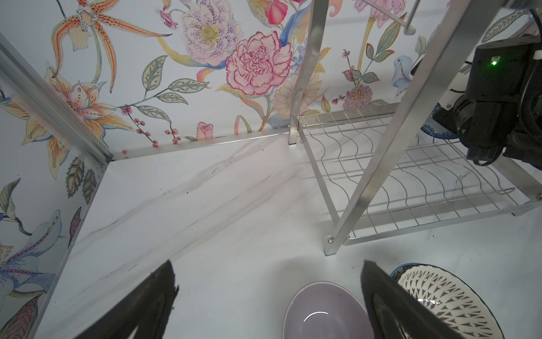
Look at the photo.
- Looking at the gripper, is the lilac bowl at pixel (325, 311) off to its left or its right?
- Right.
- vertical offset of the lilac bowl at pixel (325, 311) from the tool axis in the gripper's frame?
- 223 millimeters down.
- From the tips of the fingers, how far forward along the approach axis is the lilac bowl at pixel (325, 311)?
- Approximately 100 millimeters.
